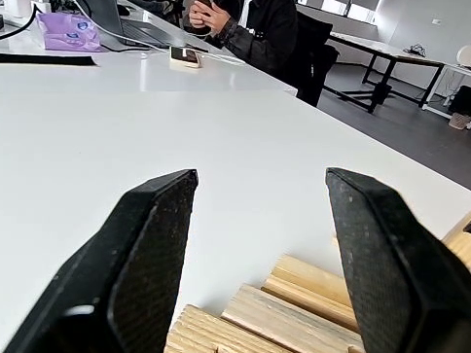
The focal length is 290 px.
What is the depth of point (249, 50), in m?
1.082
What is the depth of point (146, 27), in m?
1.105
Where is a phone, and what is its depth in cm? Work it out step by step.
Position in the image: (182, 55)
Endpoints: (170, 56), (198, 58)
Size in the image = sqrt((198 - 170)^2 + (58 - 56)^2) = 28 px
Actual size: about 8.3 cm
Distance from the camera = focal length * actual size / size in the image = 290 * 8.3 / 28 = 86.0 cm
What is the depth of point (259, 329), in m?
0.209
